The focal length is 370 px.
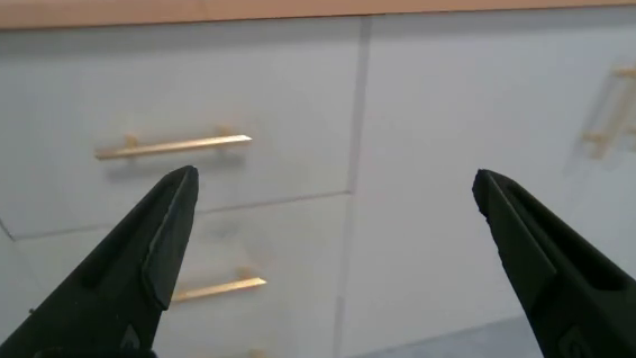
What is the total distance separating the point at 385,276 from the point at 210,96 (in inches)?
17.23

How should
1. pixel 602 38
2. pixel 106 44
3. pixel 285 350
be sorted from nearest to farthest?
pixel 106 44 < pixel 602 38 < pixel 285 350

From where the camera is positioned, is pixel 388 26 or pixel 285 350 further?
pixel 285 350

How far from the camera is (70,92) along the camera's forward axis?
350 mm

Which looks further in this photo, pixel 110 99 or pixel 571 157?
pixel 571 157

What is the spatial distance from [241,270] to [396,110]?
1.040ft

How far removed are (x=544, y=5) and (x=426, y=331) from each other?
0.68 m

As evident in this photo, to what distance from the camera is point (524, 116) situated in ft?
1.74

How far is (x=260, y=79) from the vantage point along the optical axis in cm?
39.5

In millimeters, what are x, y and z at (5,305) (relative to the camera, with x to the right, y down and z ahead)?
(-403, 163, 461)

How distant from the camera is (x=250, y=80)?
392 millimetres

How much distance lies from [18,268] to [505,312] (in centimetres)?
97.1

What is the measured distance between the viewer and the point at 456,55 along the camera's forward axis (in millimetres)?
441

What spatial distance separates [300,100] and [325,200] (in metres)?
0.16

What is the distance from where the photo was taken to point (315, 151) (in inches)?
18.53

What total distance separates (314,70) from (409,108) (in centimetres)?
13.9

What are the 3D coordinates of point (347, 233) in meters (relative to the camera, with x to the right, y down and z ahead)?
(0.046, 0.084, 0.566)

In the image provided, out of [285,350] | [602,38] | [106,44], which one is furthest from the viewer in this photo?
[285,350]

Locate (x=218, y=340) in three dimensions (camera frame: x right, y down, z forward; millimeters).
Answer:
(-170, 276, 620)

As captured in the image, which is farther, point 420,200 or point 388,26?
point 420,200

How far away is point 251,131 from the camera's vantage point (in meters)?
0.43

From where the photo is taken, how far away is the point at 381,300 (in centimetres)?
69.0

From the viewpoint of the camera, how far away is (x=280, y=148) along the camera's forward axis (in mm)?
452
